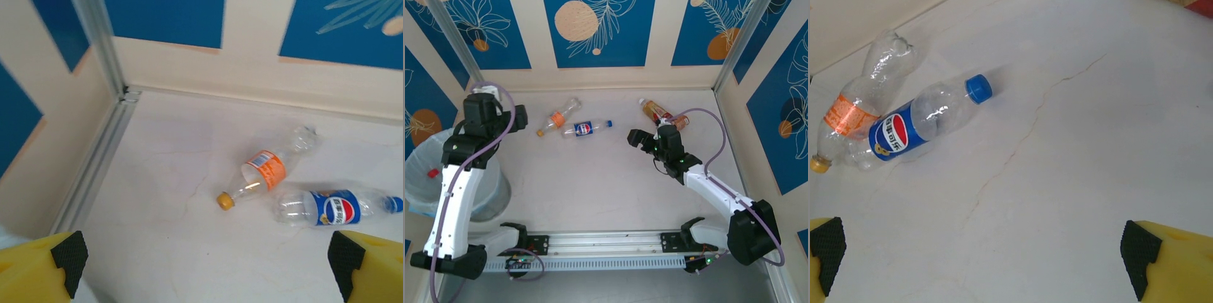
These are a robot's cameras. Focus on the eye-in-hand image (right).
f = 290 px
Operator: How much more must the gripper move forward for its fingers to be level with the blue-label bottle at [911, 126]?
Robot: 236mm
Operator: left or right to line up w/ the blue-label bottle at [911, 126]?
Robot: left
